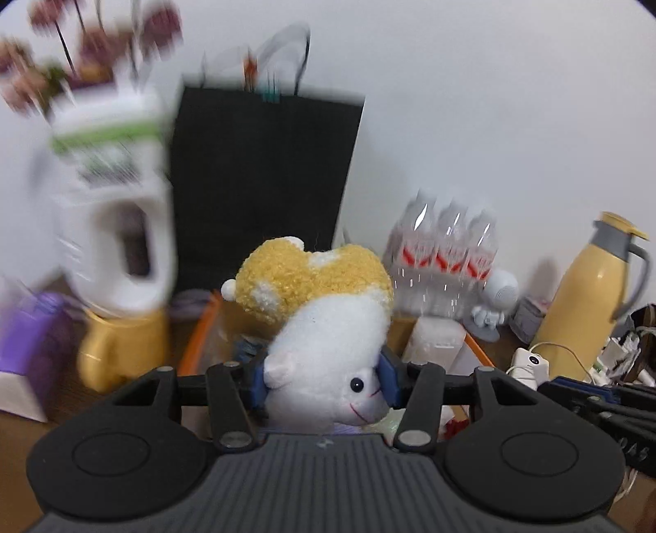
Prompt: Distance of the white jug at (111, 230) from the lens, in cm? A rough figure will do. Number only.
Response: 23

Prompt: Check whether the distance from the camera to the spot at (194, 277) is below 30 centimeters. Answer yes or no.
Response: No.

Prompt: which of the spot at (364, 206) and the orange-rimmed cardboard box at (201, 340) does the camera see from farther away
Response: spot at (364, 206)

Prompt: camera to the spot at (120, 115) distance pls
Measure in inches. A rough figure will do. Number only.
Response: 7

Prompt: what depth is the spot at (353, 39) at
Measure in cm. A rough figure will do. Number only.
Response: 38

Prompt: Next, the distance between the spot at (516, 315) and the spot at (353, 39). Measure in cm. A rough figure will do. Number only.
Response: 63

